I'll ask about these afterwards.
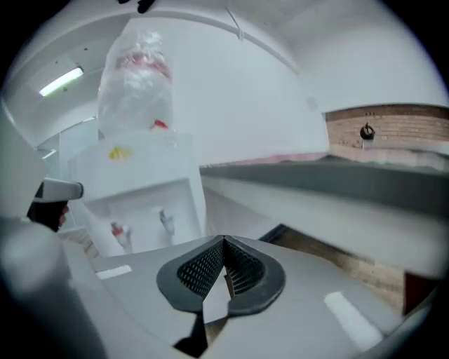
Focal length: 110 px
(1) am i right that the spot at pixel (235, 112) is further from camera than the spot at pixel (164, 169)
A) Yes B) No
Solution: A
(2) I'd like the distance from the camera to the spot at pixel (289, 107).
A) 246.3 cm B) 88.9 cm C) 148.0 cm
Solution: B
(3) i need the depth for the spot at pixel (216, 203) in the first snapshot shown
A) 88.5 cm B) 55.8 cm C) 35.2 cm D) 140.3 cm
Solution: B
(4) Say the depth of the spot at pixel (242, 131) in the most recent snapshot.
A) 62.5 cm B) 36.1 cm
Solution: A
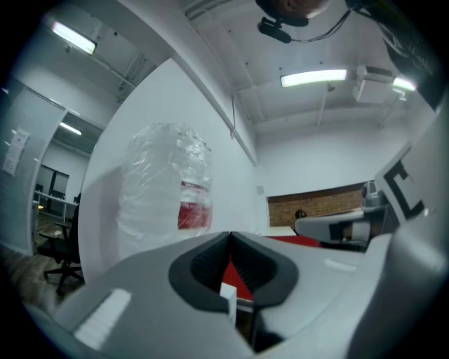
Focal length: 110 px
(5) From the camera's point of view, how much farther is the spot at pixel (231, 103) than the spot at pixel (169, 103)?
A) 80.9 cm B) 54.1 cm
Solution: A
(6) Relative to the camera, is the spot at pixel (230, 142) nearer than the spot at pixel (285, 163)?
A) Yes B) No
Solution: A
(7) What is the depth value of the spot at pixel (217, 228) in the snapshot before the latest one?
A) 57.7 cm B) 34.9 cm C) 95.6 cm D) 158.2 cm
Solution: A
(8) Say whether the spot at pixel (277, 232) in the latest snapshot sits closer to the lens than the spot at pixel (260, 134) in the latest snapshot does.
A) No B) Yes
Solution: B
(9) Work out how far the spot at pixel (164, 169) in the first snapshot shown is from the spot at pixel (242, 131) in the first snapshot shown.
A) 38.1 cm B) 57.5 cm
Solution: B
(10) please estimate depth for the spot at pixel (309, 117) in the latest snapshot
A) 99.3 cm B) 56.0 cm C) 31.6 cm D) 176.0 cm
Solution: D
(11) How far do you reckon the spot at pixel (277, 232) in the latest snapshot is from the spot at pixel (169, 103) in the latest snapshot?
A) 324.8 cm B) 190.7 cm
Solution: B
